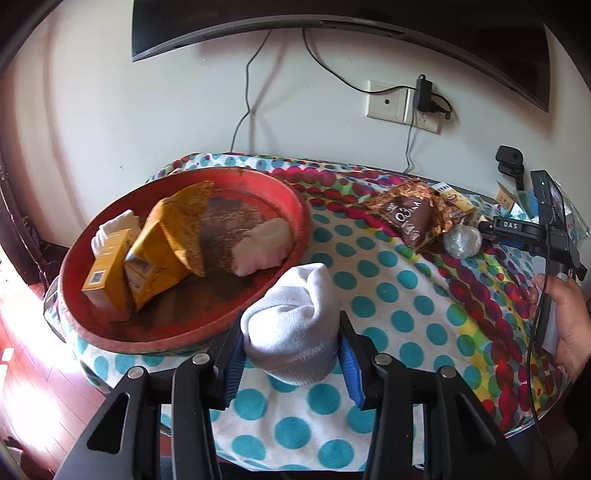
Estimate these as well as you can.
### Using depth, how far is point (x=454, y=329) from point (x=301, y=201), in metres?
0.220m

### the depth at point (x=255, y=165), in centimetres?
41.0cm

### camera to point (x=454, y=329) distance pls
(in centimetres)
17.2cm

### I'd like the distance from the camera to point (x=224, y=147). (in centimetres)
49.8cm

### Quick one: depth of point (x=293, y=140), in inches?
18.4in

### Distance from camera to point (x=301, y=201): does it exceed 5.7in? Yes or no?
Yes

